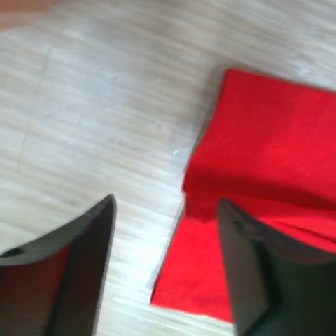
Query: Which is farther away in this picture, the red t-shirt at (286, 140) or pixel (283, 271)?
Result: The red t-shirt at (286, 140).
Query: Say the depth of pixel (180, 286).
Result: 25.5 centimetres.
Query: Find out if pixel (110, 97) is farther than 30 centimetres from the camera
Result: No.
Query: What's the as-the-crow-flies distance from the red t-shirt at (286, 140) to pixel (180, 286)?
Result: 16.2 centimetres.
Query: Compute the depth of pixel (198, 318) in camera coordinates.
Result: 28.2 centimetres.
